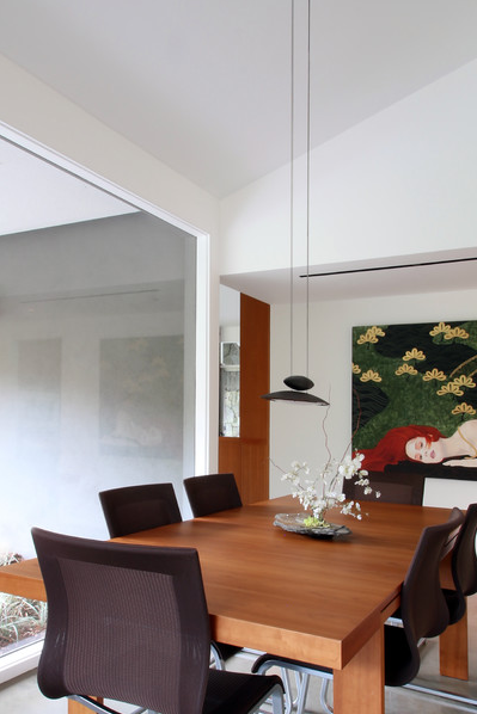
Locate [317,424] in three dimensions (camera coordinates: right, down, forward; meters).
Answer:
(0.69, 0.60, 5.33)

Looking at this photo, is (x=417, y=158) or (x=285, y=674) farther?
(x=417, y=158)

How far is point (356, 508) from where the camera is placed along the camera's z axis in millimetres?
2981

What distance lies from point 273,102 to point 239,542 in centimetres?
252

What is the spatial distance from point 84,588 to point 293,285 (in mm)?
3625

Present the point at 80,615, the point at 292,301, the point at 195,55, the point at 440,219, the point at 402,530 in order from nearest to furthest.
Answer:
the point at 80,615 < the point at 402,530 < the point at 195,55 < the point at 440,219 < the point at 292,301

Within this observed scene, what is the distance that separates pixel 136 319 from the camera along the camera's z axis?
144 inches

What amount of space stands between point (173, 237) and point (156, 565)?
3.03 m

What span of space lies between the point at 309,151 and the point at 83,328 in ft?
6.21

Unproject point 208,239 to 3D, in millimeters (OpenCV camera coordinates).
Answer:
(-200, -786, 4306)

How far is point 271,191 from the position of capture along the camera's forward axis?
429 centimetres

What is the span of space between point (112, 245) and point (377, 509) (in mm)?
2096

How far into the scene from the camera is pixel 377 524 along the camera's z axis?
9.34 ft

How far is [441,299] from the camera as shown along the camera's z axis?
4854 mm

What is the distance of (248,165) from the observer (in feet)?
13.6

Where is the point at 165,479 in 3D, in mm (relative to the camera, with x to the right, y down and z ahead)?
(-448, 762, 3765)

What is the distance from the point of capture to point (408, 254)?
3.83 meters

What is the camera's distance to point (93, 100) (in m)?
3.16

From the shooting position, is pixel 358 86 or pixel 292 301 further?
pixel 292 301

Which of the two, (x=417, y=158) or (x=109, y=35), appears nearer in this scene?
(x=109, y=35)

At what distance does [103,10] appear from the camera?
2.72 meters

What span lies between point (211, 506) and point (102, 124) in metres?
2.05

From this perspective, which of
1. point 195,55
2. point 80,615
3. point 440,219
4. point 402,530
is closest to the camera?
point 80,615
